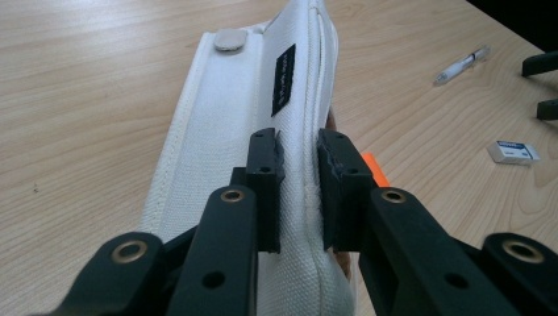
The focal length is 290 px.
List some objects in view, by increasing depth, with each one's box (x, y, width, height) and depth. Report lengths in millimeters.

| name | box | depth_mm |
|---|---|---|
| white eraser | [487, 141, 53, 24] | 259 |
| white pen | [434, 45, 57, 41] | 330 |

